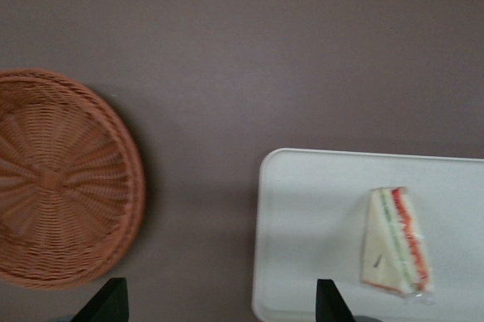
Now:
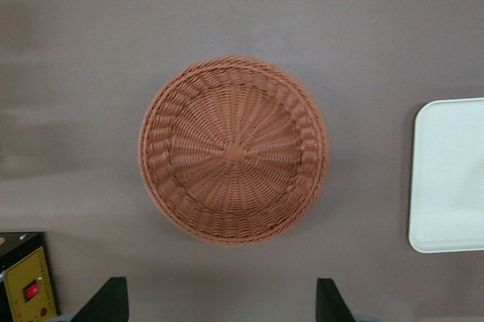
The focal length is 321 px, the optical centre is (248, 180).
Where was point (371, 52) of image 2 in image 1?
[215, 85]
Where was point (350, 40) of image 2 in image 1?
[193, 68]
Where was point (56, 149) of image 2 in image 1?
out of view
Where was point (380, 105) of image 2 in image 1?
[224, 145]
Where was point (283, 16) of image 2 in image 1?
[119, 34]
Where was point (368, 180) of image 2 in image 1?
[210, 230]
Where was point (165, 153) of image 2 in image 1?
out of view
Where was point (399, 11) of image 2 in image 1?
[247, 44]
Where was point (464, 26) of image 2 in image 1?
[319, 69]
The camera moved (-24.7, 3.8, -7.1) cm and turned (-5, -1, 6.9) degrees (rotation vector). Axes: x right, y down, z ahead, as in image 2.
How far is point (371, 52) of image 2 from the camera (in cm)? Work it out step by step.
Match in image 1: (215, 85)
Lens distortion: small
Corrected for the turn = (215, 85) rotated by (5, 1, -6.9) degrees = (207, 58)
Parallax in x = 207 − 371 = -164 px
Pixels from centre = 207 − 248 = -41 px
Depth = (focal length × move right − pixels from centre × move ahead) ÷ parallax = (321 × (-24.7) − (-41) × (-7.1)) ÷ (-164) = (-7928.7 − 291.1) ÷ (-164) = -8219.8 ÷ (-164) = 50.1 cm
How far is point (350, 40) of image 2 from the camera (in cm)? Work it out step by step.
Match in image 1: (193, 68)
Lens distortion: small
Corrected for the turn = (193, 68) rotated by (5, 1, -6.9) degrees = (182, 43)
Parallax in x = 182 − 350 = -168 px
Pixels from centre = 182 − 248 = -66 px
Depth = (focal length × move right − pixels from centre × move ahead) ÷ parallax = (321 × (-24.7) − (-66) × (-7.1)) ÷ (-168) = (-7928.7 − 468.6) ÷ (-168) = -8397.3 ÷ (-168) = 50.0 cm
